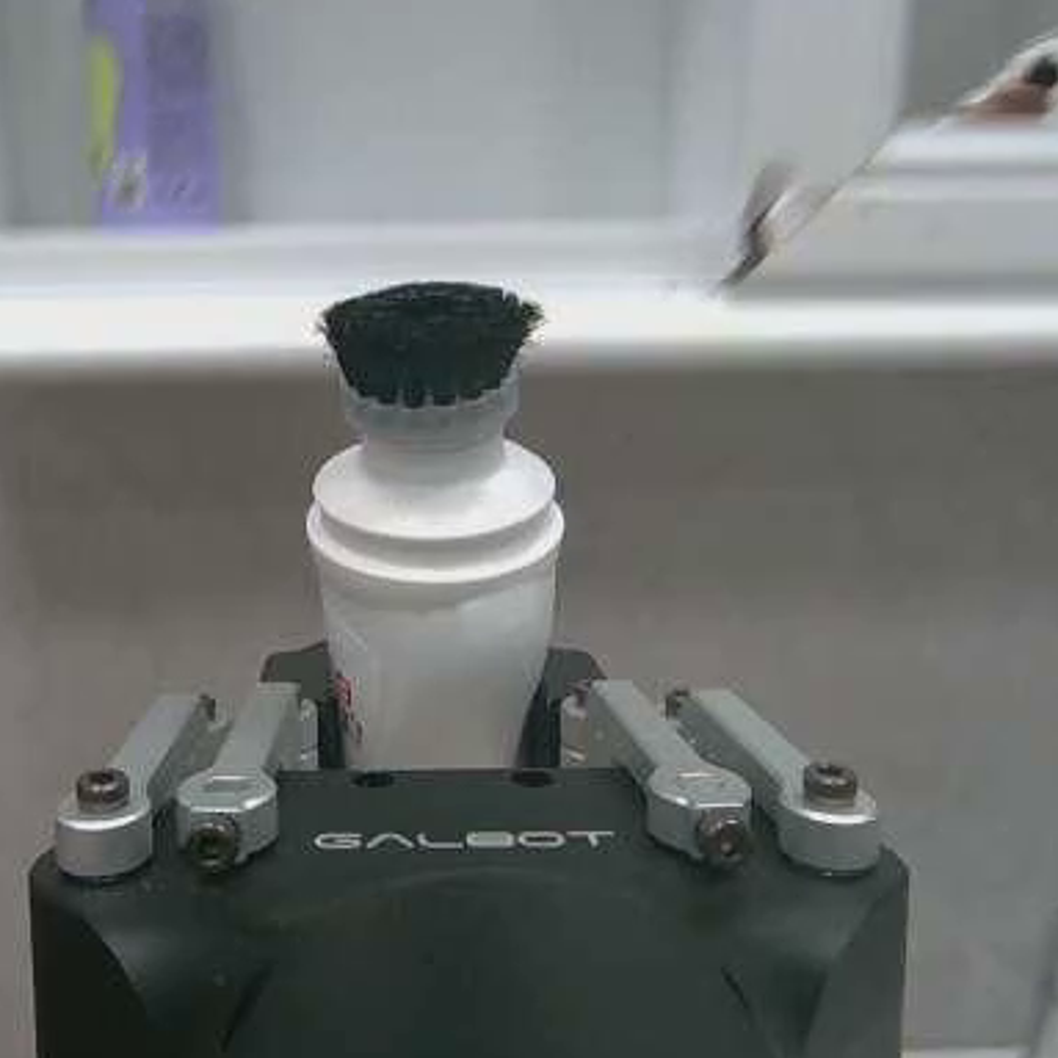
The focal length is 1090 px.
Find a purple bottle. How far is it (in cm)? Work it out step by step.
Location: (156, 150)
Endpoints: (89, 54), (208, 51)
Size in pixels = sqrt((208 - 89)^2 + (54 - 51)^2) = 119 px
Physical size ≈ 4.2 cm
Distance = focal length * physical size / size in pixels = 1090 * 4.2 / 119 = 38.5 cm
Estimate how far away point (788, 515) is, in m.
0.48
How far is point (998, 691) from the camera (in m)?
0.50
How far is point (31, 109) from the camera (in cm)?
43.9
